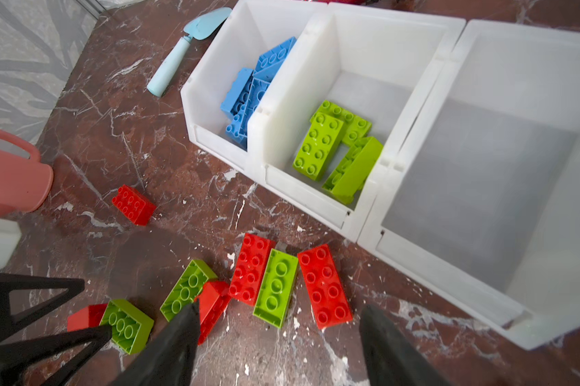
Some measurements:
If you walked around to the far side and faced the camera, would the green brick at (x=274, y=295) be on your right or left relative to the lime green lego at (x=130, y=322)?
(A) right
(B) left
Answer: B
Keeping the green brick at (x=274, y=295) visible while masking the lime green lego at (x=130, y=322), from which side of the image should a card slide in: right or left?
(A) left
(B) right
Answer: A
